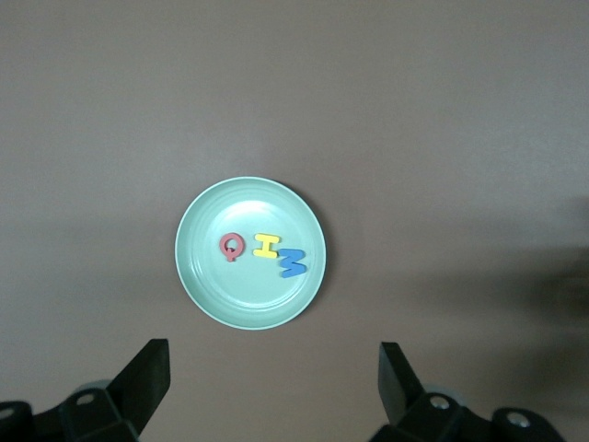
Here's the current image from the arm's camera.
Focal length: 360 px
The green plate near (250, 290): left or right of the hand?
left

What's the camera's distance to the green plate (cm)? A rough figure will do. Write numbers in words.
forty-eight centimetres

